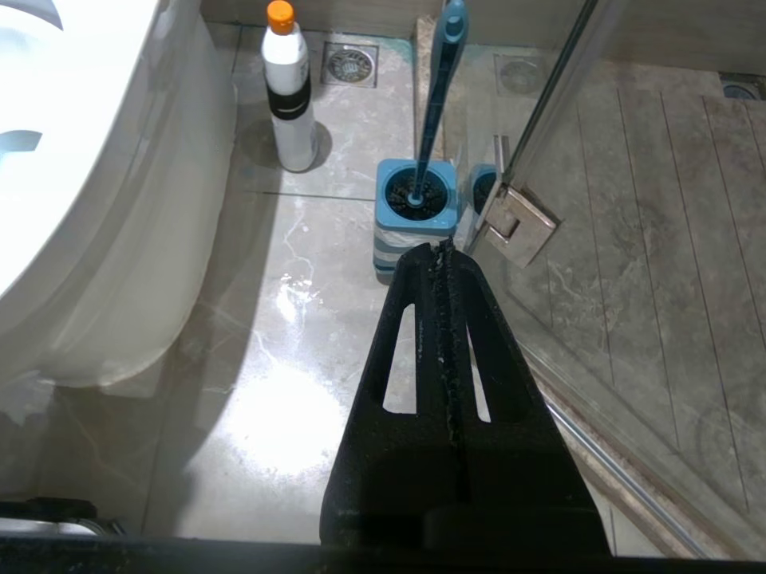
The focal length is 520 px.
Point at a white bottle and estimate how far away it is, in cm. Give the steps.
Position in the image: (288, 88)
Endpoints: (266, 88), (311, 82)
Span in the image = sqrt((311 - 266)**2 + (88 - 82)**2) = 45 px
True span ~ 5.9 cm
Depth = focal length * true span / span in the image = 520 * 5.9 / 45 = 68.2 cm
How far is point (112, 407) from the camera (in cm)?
68.8
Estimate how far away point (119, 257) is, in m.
0.500
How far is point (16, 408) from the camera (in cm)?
68.5
